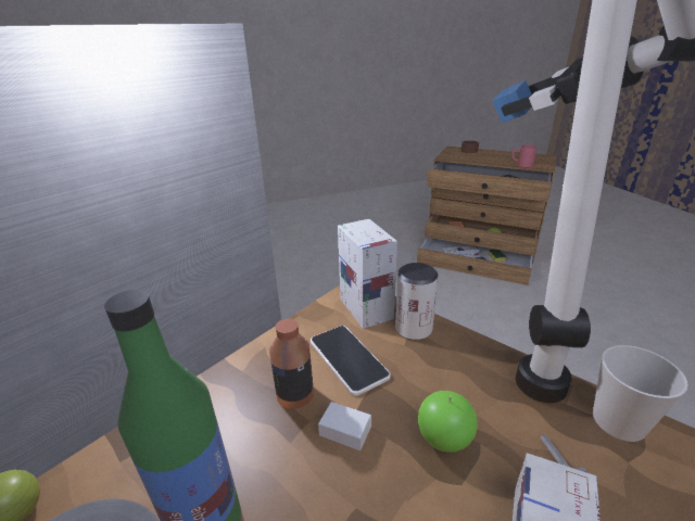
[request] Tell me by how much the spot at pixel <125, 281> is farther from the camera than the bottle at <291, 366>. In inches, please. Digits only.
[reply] 10.4
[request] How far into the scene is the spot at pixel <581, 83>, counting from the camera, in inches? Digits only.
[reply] 18.3
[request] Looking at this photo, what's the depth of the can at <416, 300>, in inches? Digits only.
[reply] 25.9
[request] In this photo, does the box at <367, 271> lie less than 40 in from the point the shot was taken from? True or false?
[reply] true
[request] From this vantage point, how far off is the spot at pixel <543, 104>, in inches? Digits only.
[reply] 28.6
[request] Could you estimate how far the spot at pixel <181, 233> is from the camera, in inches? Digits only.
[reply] 34.1
